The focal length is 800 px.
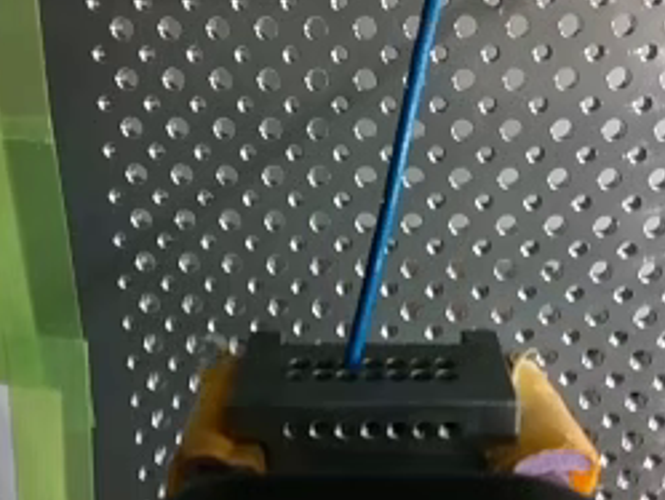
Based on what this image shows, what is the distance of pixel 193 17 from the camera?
33.0 cm

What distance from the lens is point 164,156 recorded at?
349 millimetres

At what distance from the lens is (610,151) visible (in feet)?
1.062

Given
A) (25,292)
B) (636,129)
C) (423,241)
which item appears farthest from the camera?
(25,292)

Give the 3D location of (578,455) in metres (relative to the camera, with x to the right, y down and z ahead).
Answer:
(0.035, 0.029, 0.112)

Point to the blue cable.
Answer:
(396, 177)

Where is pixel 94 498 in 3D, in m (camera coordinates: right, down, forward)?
(-0.119, 0.125, 0.404)

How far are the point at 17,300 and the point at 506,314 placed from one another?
224mm

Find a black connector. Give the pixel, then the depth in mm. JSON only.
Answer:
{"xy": [377, 405], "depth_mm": 112}

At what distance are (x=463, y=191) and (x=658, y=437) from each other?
0.473 ft

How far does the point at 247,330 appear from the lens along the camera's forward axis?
0.367 meters

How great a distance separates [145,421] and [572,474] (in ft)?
1.001

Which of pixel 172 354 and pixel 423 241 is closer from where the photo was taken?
pixel 423 241

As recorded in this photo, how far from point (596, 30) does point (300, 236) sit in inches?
5.74

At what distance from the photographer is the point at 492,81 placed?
322mm

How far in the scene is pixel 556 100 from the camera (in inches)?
12.64

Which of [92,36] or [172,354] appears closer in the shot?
[92,36]

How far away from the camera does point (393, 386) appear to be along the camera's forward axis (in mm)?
116

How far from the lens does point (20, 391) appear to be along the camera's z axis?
1.284 ft
